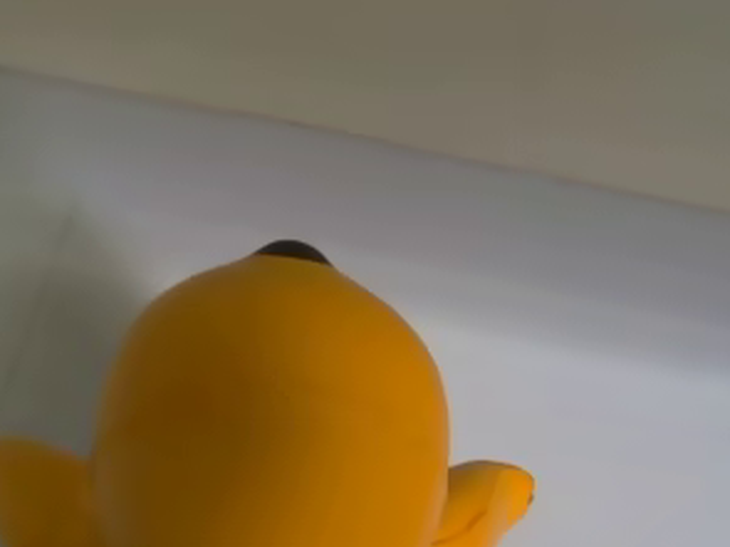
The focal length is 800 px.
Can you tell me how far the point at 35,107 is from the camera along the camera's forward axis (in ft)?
0.808

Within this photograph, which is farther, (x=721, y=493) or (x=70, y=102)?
(x=70, y=102)

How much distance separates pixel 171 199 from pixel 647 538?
15.5 cm

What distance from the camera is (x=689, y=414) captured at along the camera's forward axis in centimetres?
22.9

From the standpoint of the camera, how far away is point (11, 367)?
196 mm

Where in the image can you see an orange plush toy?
(270, 473)

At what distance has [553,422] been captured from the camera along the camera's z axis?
0.719 ft

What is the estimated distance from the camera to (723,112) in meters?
0.244

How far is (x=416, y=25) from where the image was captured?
0.228m

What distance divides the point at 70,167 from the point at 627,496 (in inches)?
7.04

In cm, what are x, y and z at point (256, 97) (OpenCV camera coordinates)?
(-3.5, -5.6, 25.4)

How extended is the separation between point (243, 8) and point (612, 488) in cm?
16.1

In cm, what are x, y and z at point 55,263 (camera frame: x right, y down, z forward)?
(-8.7, -0.3, 21.6)

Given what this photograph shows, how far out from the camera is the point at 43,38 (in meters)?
0.242

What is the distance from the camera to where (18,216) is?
222 mm

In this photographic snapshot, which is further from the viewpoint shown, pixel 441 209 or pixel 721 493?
pixel 441 209

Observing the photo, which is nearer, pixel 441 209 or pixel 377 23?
pixel 377 23

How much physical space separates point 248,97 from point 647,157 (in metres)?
0.121
